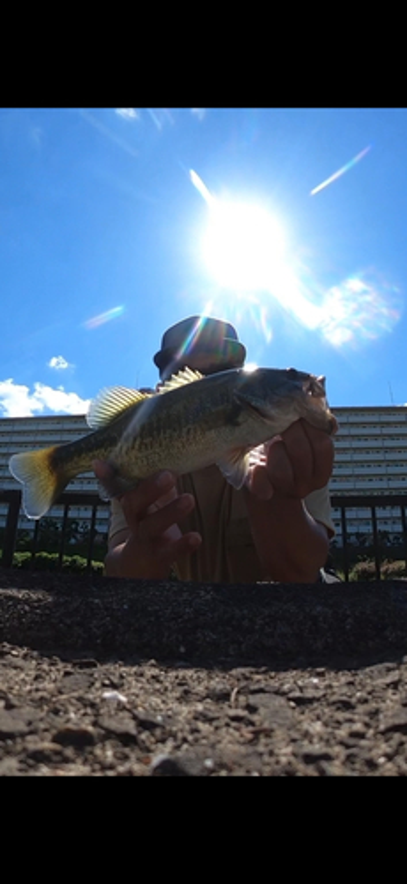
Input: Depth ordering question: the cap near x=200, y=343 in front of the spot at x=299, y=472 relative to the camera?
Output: no
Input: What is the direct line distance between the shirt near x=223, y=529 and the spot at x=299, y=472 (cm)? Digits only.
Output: 43.5
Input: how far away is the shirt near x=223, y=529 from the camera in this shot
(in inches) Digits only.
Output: 59.6
